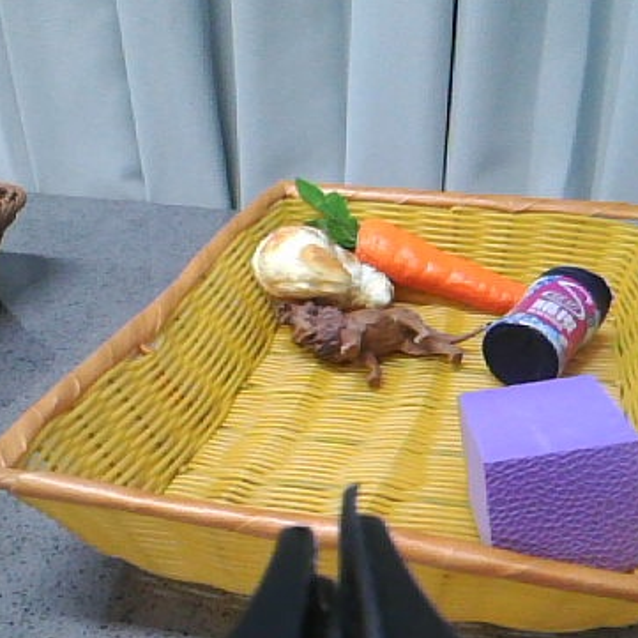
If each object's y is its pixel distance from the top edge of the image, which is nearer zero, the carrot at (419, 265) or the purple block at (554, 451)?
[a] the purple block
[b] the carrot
[b]
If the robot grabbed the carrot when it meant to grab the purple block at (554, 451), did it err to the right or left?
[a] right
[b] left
[b]
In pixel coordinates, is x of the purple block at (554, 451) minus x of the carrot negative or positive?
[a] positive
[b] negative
[a]
